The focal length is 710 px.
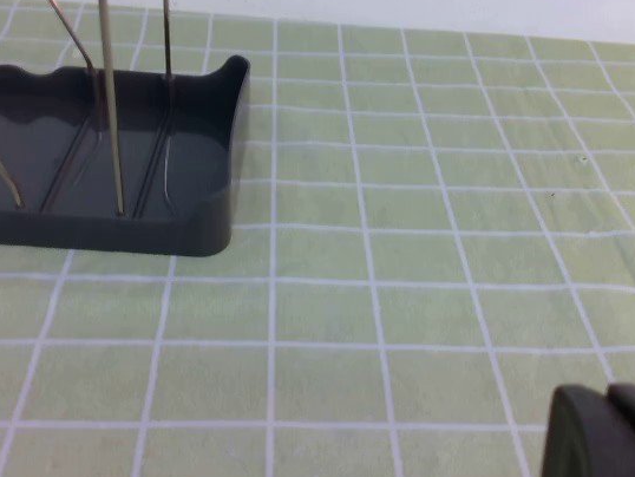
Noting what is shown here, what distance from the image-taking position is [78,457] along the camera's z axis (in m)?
0.272

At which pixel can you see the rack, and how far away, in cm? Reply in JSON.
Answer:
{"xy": [96, 182], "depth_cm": 39.8}

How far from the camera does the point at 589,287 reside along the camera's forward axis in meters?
0.370

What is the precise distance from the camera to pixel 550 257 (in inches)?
15.12

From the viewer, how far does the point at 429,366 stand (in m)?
0.320

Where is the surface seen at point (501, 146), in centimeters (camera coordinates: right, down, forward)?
(11.8, -5.9, 46.2)

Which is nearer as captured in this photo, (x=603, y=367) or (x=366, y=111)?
(x=603, y=367)

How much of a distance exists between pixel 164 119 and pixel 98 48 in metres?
0.104

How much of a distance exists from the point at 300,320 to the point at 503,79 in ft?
0.950

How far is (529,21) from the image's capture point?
0.577 m

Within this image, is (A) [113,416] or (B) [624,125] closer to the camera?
(A) [113,416]

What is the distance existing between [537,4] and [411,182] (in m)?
0.238

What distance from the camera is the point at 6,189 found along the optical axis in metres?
0.386

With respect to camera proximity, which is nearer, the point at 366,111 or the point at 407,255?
the point at 407,255

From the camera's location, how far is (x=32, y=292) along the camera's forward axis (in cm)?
33.2

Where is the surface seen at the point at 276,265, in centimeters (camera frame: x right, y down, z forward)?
(-2.1, 1.3, 36.0)

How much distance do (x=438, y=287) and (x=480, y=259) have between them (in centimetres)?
3.5

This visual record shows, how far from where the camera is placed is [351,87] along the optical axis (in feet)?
1.645
